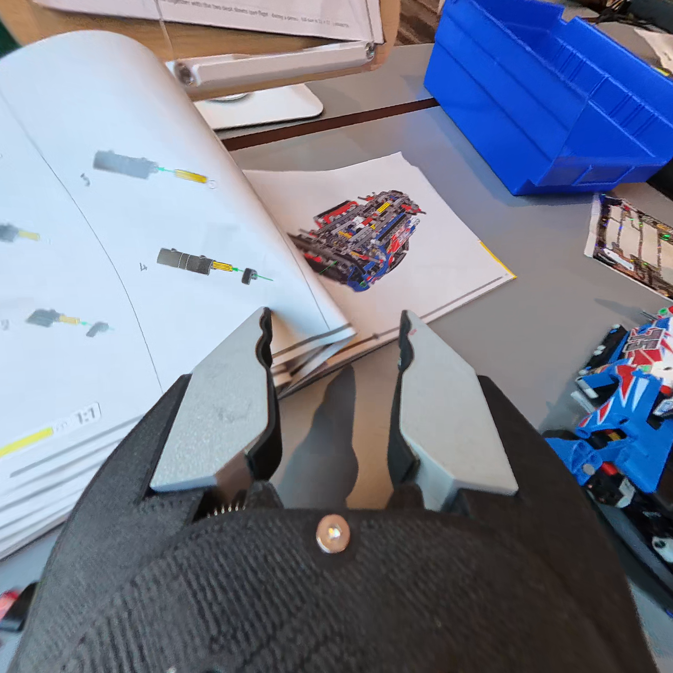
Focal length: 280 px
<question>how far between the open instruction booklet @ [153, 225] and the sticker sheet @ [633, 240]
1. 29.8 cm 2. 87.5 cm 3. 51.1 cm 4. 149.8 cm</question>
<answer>3.</answer>
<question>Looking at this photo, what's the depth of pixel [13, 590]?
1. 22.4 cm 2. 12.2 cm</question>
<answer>2.</answer>
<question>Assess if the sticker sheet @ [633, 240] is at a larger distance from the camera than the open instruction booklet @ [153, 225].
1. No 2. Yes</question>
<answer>2.</answer>
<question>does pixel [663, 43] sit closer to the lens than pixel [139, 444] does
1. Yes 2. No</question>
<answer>2.</answer>
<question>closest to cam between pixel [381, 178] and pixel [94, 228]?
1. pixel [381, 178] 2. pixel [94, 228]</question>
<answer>2.</answer>
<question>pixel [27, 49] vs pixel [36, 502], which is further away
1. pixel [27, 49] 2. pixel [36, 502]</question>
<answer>1.</answer>
